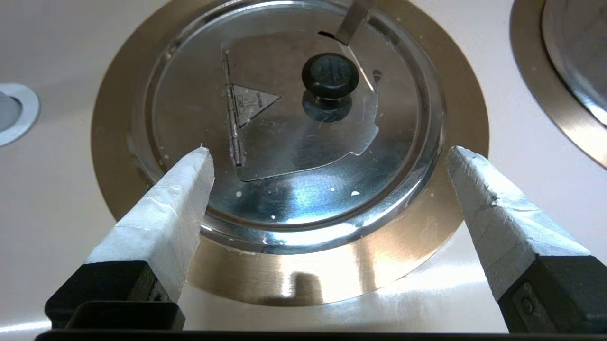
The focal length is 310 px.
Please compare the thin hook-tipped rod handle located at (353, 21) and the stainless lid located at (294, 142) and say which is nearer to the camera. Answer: stainless lid
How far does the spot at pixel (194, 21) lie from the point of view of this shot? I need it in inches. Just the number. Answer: 10.6
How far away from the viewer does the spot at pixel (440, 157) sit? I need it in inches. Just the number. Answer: 8.9
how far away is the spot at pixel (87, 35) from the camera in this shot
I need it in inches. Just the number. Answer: 10.5
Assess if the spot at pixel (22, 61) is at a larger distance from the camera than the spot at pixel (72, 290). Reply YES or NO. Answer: YES
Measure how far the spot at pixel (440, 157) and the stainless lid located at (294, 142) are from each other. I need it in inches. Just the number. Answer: 4.3
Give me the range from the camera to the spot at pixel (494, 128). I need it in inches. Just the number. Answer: 9.6
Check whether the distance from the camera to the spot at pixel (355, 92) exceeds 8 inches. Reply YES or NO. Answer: YES
